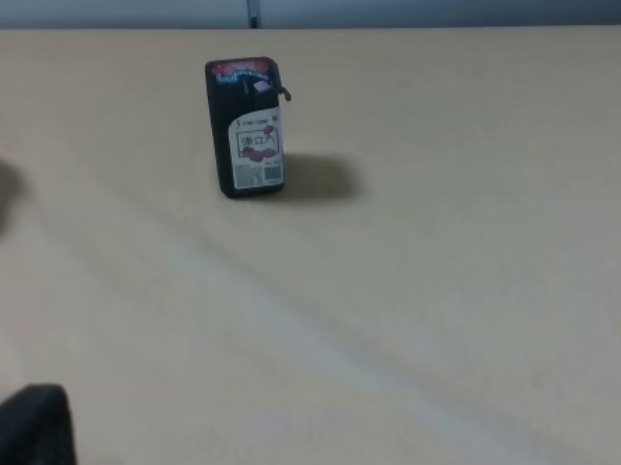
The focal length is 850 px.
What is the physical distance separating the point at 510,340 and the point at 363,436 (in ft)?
0.330

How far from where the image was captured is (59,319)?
0.472m

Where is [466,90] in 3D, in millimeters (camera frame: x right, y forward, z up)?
(113, 610, 103)

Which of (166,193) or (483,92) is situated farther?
(483,92)

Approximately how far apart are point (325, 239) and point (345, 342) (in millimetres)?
76

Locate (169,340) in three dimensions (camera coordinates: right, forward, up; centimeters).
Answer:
(-7.5, 46.1, -5.8)

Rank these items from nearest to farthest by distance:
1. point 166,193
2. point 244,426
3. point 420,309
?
point 244,426, point 420,309, point 166,193

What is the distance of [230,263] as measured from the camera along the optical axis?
0.498 metres

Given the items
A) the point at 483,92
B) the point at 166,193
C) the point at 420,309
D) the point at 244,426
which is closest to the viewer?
the point at 244,426

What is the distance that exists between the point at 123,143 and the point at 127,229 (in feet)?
0.263

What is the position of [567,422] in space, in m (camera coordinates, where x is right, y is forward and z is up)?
(0.129, 0.426, -0.096)

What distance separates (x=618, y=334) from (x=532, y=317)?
4.7cm

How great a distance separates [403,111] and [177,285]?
0.211m

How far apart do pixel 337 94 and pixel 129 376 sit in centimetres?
26.2

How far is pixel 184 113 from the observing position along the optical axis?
59.2cm

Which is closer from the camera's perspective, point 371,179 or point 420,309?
point 420,309

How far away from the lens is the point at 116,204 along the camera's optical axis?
53.0 cm

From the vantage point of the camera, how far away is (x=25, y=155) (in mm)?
561

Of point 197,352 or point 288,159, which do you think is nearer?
point 197,352

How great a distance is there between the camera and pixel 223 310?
474 millimetres

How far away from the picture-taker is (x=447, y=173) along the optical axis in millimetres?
551

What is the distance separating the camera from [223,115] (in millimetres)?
498

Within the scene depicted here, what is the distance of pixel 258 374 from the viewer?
0.446 m
